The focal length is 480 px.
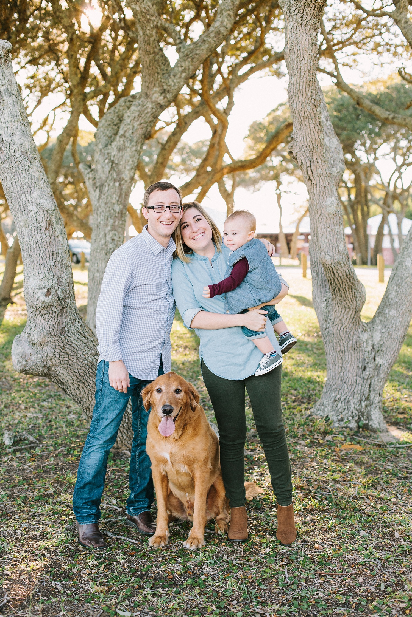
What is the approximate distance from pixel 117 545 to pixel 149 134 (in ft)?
18.0

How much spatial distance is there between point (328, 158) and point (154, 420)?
2965 millimetres

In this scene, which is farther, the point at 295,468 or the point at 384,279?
the point at 384,279

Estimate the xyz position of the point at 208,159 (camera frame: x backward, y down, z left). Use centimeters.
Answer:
(-1095, -339, -6)

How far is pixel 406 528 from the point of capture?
343 cm

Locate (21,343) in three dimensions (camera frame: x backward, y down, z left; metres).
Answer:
(-4.03, 0.29, 1.54)

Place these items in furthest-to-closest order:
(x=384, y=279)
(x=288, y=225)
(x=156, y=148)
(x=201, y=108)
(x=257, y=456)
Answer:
(x=288, y=225) → (x=156, y=148) → (x=384, y=279) → (x=201, y=108) → (x=257, y=456)

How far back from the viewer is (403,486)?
4082mm

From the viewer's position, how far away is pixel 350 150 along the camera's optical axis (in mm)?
24000

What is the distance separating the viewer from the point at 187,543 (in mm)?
3211

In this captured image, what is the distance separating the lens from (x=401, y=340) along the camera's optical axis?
16.9 feet

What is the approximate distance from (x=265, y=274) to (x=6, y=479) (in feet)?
9.59

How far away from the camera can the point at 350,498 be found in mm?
3879

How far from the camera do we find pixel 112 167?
6.70 m

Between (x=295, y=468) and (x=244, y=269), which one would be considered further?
(x=295, y=468)

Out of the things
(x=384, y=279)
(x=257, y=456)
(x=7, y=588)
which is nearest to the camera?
(x=7, y=588)

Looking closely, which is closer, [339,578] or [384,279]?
[339,578]

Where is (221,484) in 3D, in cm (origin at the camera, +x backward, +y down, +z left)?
(-349, 128, -11)

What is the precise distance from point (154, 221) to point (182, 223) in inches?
7.7

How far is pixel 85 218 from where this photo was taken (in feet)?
60.0

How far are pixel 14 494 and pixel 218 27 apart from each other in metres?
6.40

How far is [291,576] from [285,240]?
123ft

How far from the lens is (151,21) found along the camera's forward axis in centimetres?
665
